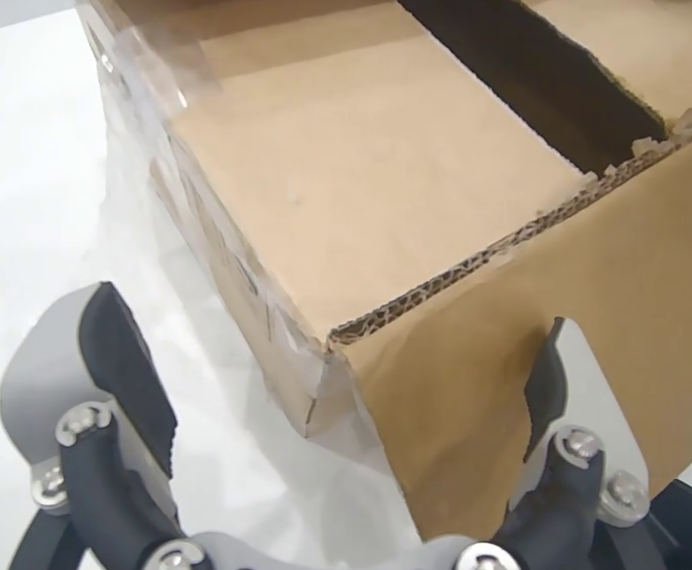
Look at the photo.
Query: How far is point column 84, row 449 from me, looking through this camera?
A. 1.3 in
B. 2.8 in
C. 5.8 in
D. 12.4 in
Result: B
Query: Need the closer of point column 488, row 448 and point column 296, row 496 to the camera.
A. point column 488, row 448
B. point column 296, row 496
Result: A
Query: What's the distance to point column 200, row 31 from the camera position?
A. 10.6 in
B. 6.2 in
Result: B
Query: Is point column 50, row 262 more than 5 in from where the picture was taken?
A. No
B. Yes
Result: B
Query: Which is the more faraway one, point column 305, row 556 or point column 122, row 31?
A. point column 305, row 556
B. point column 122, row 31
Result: A
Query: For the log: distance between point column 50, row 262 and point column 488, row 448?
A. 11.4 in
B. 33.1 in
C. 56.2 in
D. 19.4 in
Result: A
